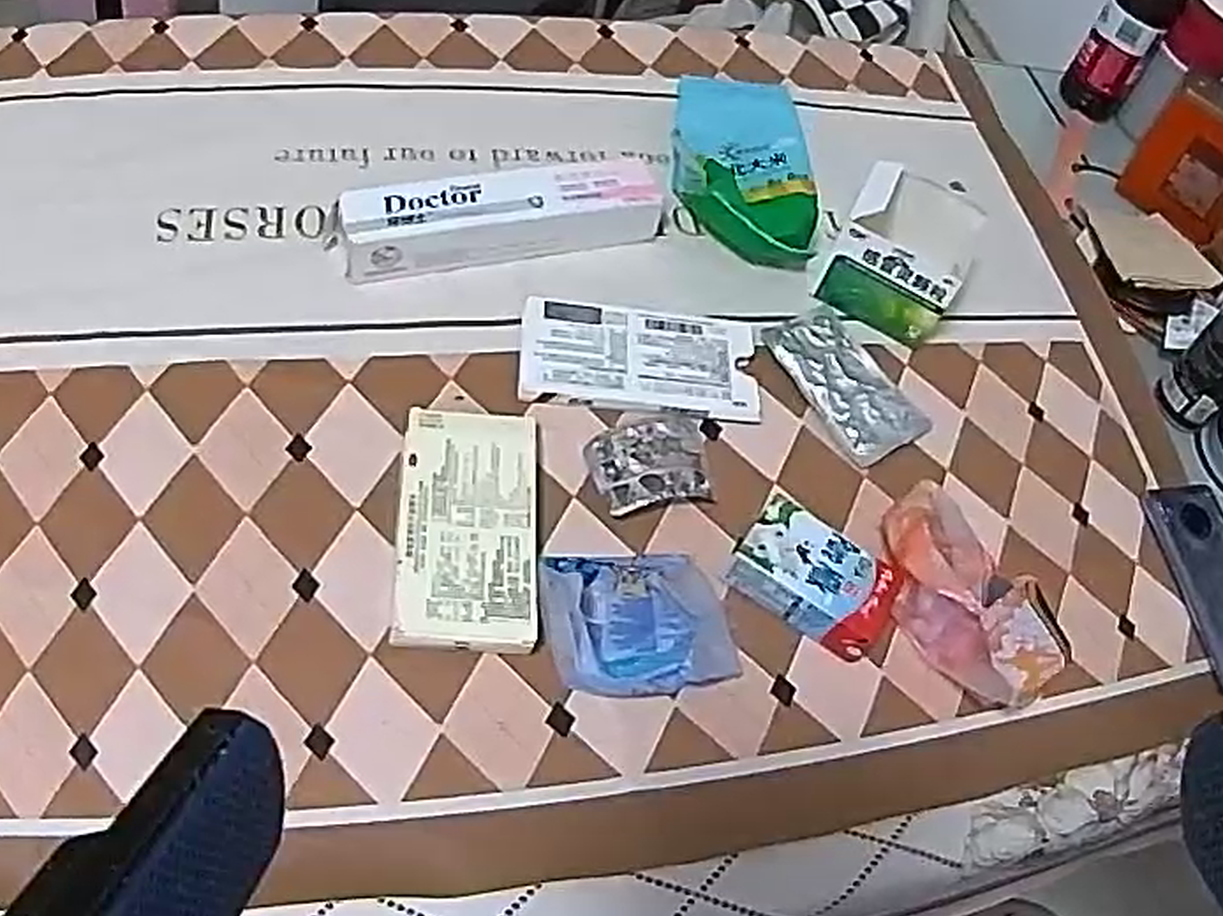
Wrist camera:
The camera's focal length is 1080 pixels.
Prompt: From the camera's view, which of right or left makes the statement 'the blue wrapper lies to the ___ of the blister pack' untrue?
Response: Right.

Prompt: The small carton seen at (811, 575) would end up on which side, left or right, if the picture were turned through 180°?
Response: Left.

Prompt: Which direction, right or left in the image, do you nudge the blue wrapper to move it nearer the dark phone?
Response: Right.

Prompt: If air were blown at the blister pack from the photo's middle outward, which way would the blister pack be pushed, left or right?
Response: Right.

